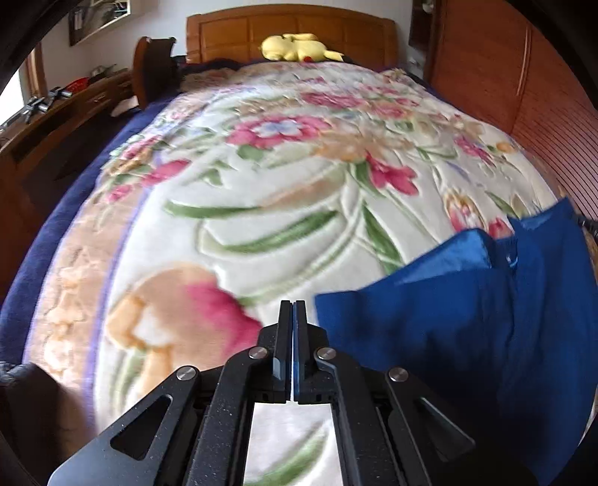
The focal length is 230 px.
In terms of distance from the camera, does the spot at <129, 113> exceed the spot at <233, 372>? yes
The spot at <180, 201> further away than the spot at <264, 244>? yes
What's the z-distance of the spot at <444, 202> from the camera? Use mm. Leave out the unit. 274
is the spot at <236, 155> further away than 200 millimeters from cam yes
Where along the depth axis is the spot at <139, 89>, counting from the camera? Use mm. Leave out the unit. 579
